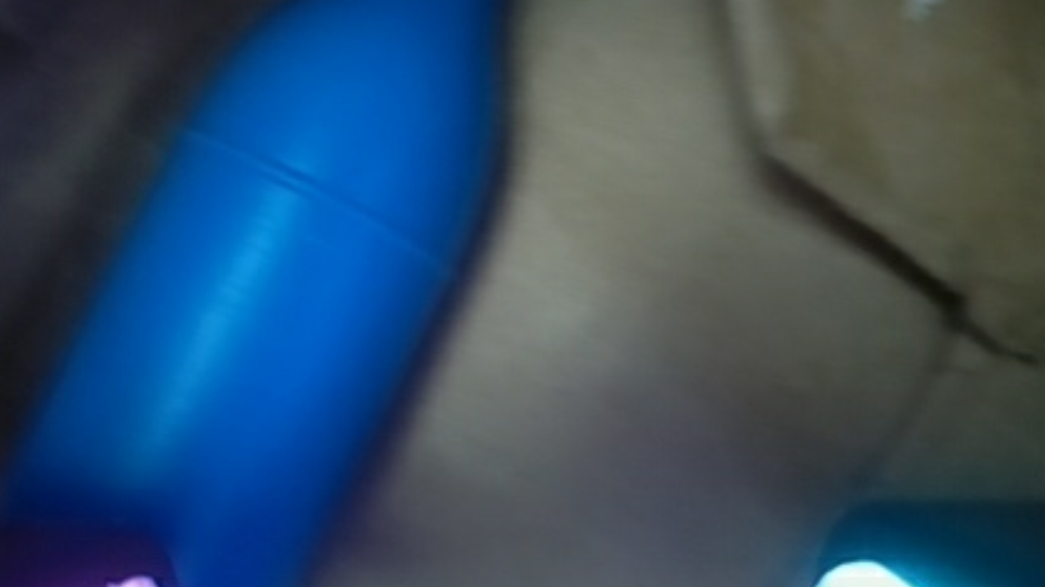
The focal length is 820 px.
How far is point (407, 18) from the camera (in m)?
0.09
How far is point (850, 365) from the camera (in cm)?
9.9
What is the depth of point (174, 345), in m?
0.08
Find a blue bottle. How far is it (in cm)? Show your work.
Pixel: (288, 256)
Endpoints: (183, 128), (456, 274)
Size in the image = √((456 - 183)² + (274 - 128)²) = 310 px
Physical size ≈ 3.3 cm
Depth = focal length · physical size / size in the image = 820 · 3.3 / 310 = 8.7 cm
